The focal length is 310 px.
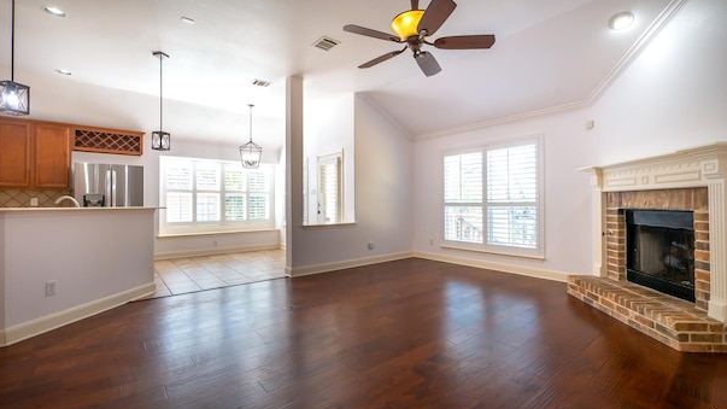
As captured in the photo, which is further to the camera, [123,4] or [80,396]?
[123,4]

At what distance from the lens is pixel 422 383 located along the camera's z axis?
77.7 inches

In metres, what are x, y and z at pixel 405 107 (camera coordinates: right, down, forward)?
(0.79, -1.80, 5.84)

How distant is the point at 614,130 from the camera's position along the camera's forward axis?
379cm

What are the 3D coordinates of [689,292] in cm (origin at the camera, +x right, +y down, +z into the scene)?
(307, 83, 287)

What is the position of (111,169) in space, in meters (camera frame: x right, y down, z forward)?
(-4.56, -0.63, 5.78)

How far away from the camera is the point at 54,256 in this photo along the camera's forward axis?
2988mm

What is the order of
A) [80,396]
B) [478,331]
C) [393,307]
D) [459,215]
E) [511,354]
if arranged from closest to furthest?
[80,396] → [511,354] → [478,331] → [393,307] → [459,215]

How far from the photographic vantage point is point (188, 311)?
3.40m

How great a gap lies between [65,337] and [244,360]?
69.1 inches

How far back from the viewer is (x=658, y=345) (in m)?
2.46

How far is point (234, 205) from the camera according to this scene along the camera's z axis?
802 cm

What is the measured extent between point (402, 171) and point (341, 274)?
2.57 metres

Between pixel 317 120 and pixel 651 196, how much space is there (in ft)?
18.6

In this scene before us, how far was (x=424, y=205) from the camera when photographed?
6434 millimetres

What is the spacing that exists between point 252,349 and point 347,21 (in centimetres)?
332

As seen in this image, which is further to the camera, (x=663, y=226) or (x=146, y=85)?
(x=146, y=85)

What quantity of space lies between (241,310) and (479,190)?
13.8 feet

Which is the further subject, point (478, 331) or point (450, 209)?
point (450, 209)

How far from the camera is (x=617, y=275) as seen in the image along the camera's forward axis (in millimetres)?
3626

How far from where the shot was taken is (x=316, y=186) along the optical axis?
6.89 m

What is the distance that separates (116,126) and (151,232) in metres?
3.43

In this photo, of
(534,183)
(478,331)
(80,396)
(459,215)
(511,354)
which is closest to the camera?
(80,396)
